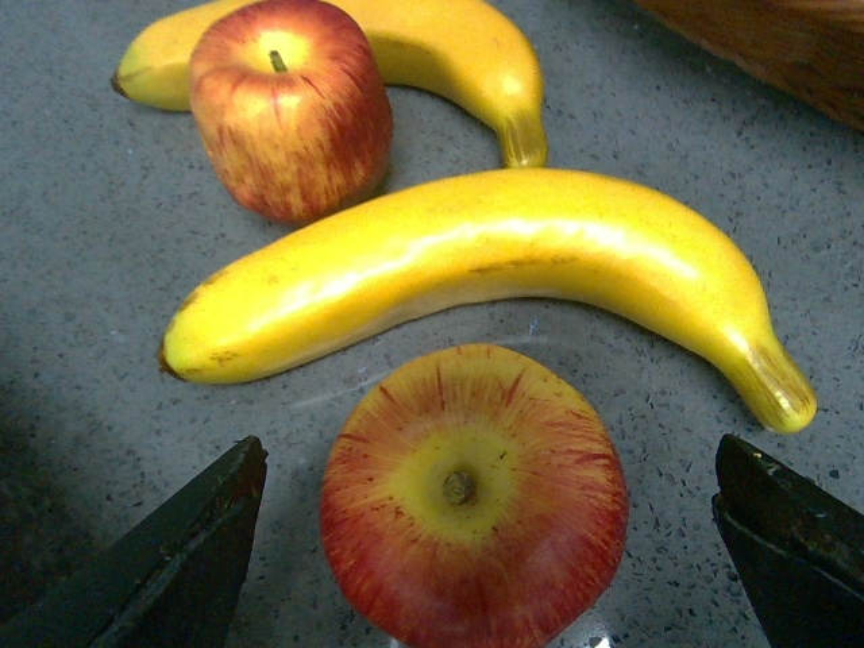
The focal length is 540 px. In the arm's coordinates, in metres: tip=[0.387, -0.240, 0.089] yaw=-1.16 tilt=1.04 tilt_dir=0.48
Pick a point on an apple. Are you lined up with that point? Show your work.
Apple: at (475, 489)
Going straight down, the gripper lands at: (479, 458)
Gap right in the image ≈ -0.001 m
Gap up in the image ≈ -0.006 m
Image right, in the arm's axes = (cos(yaw), sin(yaw)) = (cos(-1.16), sin(-1.16)) = (0.399, -0.917)
Image up, in the arm's axes = (-sin(yaw), cos(yaw)) = (0.917, 0.399)
Move = gap right · image right + gap up · image up = -0.001 · (0.399, -0.917) + (-0.006) · (0.917, 0.399) = (-0.006, -0.001) m
Target = tip + move = (0.387, -0.240) + (-0.006, -0.001) = (0.381, -0.241) m
Length of the move = √((-0.006)² + (-0.001)²) = 0.006 m
Lined up (within 0.02 m)? 0.006 < 0.02, so yes
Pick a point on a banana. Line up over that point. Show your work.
Banana: at (604, 242)
Going straight down, the gripper lands at: (479, 458)
Gap right in the image ≈ 0.039 m
Gap up in the image ≈ 0.069 m
Image right, in the arm's axes = (cos(yaw), sin(yaw)) = (cos(-1.16), sin(-1.16)) = (0.399, -0.917)
Image up, in the arm's axes = (-sin(yaw), cos(yaw)) = (0.917, 0.399)
Move = gap right · image right + gap up · image up = 0.039 · (0.399, -0.917) + 0.069 · (0.917, 0.399) = (0.079, -0.008) m
Target = tip + move = (0.387, -0.240) + (0.079, -0.008) = (0.466, -0.248) m
Length of the move = √(0.079² + (-0.008)²) = 0.079 m
Lined up before the move (within 0.02 m)? 0.079 ≥ 0.02, so no
